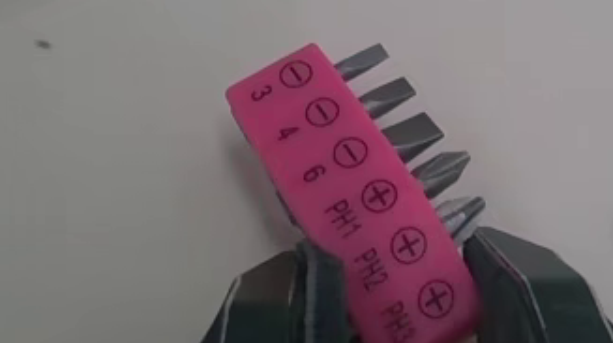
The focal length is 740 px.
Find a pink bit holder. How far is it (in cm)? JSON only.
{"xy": [360, 210], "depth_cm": 9.6}
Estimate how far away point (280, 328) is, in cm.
7.3
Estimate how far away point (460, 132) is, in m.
0.117
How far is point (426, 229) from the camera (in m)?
0.095
